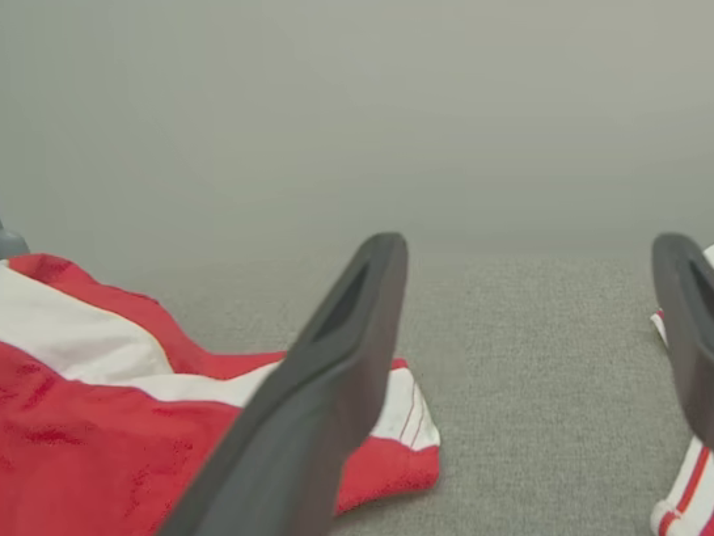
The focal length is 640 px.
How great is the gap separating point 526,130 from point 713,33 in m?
0.22

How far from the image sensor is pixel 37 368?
0.32m

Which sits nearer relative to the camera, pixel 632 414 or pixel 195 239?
pixel 632 414

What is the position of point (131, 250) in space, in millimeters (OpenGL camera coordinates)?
(-272, 24, -913)

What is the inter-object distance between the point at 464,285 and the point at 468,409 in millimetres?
126

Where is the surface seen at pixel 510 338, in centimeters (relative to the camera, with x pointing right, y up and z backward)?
(8.2, -4.0, -34.6)

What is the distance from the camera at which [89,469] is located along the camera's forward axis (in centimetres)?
28.2

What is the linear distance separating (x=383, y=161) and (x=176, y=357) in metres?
0.44

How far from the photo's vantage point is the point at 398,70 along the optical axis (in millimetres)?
683

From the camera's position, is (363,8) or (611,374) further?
(363,8)

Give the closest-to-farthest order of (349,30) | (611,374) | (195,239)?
(611,374), (349,30), (195,239)

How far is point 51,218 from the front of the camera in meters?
0.92

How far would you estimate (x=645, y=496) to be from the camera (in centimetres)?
23.6

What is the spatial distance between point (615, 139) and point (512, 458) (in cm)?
47.8

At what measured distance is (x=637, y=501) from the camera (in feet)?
0.77

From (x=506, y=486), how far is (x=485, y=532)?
0.85 inches

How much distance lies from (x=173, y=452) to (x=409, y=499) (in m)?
0.09

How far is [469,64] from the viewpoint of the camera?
0.66 metres

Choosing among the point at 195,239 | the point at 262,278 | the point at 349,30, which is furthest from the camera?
the point at 195,239

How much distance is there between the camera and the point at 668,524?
213mm

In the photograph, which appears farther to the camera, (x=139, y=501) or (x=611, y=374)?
(x=611, y=374)

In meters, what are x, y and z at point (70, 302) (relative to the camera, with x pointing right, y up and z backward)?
(-0.125, -0.014, -0.338)

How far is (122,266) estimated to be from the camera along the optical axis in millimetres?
924
